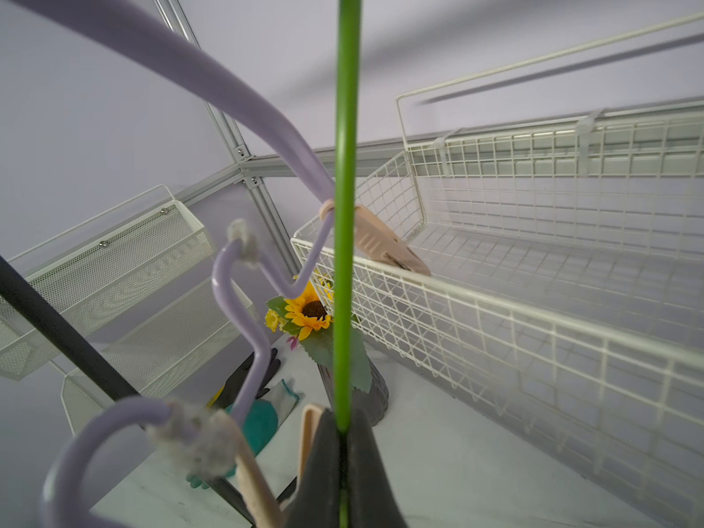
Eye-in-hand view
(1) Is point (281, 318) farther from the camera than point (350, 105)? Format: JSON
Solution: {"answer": true}
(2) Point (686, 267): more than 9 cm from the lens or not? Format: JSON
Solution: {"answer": true}
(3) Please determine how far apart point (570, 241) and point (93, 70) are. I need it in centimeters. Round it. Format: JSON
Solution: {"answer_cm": 72}
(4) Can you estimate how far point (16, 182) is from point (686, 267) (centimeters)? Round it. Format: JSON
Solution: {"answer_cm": 81}
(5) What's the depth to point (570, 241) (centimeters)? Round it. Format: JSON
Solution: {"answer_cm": 26}
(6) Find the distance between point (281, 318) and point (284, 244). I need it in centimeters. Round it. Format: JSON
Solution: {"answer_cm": 41}
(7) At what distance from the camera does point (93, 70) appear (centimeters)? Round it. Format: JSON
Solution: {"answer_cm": 47}
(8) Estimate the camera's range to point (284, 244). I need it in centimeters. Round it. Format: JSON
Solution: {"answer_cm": 76}
